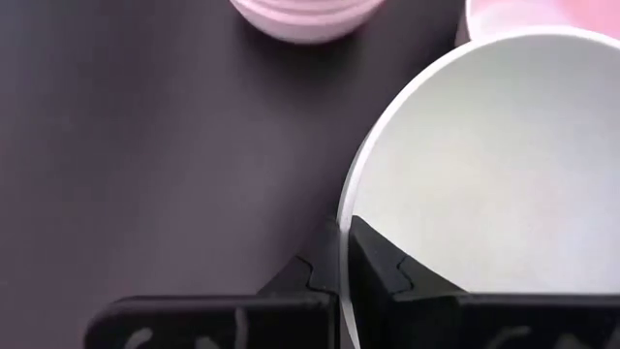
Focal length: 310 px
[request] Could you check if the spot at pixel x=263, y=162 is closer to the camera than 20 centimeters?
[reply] No.
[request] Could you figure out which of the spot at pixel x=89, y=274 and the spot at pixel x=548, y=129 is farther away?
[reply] The spot at pixel x=89, y=274.
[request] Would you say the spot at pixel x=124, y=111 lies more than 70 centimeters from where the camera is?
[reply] No.
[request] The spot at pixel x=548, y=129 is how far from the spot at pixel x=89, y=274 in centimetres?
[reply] ~34 centimeters.
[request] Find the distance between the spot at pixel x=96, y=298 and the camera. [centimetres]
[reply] ~26 centimeters.
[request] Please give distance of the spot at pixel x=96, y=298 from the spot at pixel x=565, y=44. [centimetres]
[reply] ~35 centimeters.
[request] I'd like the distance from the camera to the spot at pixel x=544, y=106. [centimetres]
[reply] ~13 centimeters.
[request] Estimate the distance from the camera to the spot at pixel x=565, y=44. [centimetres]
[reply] ~12 centimeters.
